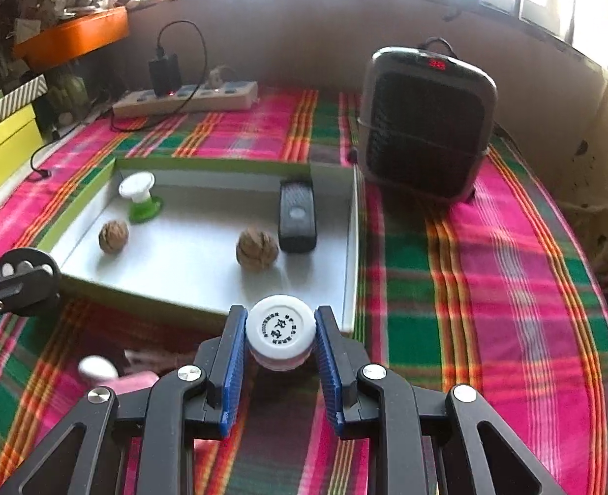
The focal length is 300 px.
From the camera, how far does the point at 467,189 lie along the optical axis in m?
0.240

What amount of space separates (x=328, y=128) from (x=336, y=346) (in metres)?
0.340

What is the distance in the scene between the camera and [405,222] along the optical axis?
25.3 cm

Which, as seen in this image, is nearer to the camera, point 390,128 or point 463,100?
point 463,100

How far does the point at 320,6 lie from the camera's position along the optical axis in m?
0.406

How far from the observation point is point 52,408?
0.126 metres

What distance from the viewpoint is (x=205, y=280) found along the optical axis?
0.674 ft

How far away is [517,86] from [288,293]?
1.893 ft

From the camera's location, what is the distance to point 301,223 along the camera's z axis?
21.4 centimetres

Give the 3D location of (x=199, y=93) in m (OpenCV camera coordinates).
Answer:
(-0.162, -0.245, 0.415)

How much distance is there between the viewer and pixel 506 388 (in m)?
0.151

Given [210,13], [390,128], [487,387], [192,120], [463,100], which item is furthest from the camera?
[210,13]

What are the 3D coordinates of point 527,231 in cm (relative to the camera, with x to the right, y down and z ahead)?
(23.4, -1.5, 25.3)

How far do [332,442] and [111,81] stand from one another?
724mm

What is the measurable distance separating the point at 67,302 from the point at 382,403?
0.233 meters

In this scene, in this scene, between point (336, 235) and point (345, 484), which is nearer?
point (345, 484)

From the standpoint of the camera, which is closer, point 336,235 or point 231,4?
point 336,235

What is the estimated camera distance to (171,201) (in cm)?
26.2

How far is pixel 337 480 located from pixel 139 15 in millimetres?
783

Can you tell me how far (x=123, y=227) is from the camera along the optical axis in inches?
8.30

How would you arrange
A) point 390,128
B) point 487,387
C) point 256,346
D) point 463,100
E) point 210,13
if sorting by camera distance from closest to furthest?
point 256,346 < point 487,387 < point 463,100 < point 390,128 < point 210,13

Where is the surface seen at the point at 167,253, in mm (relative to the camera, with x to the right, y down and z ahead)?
(-106, 5, 220)

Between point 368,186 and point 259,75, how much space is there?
38.5cm
